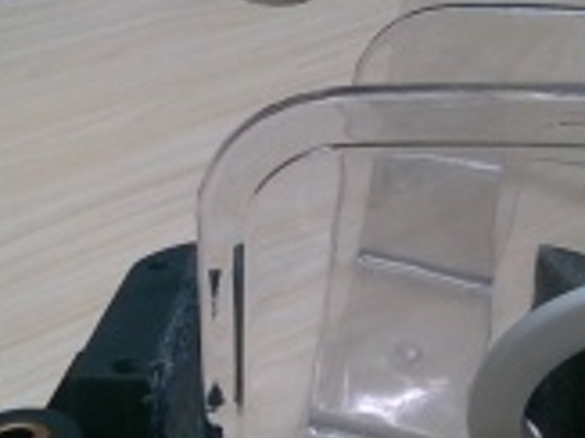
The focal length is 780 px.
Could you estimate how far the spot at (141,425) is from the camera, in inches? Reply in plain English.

The camera's distance to the spot at (141,425) comes out to 2.8 inches.

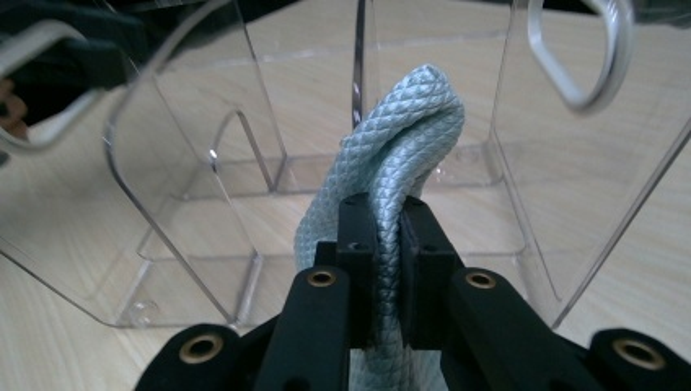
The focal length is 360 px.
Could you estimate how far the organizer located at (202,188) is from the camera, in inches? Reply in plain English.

The camera's distance to the organizer located at (202,188) comes out to 11.1 inches.

